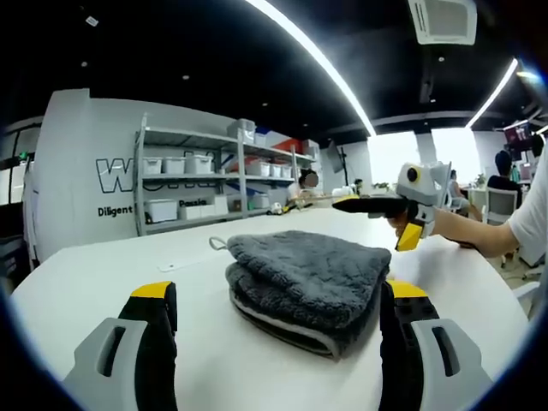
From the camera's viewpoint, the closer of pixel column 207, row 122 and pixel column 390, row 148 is pixel column 207, row 122.
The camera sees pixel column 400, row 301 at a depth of 0.07 meters.
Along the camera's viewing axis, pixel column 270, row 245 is 0.25 meters out.
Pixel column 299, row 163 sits 4.86 meters from the camera.
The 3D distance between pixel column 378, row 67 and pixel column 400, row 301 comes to 3.54 meters.
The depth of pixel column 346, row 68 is 2.27 meters.
